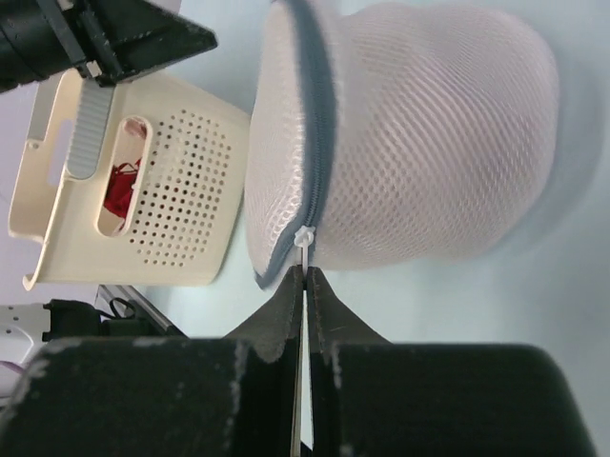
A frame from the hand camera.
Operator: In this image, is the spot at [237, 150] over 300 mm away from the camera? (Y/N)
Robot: Y
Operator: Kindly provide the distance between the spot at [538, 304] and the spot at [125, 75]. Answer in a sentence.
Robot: I'd say 338 mm.
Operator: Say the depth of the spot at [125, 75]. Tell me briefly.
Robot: Roughly 296 mm.
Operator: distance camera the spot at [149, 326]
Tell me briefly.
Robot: 583 mm or so.
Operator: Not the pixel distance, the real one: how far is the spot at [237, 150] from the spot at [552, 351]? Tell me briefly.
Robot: Straight line: 356 mm.
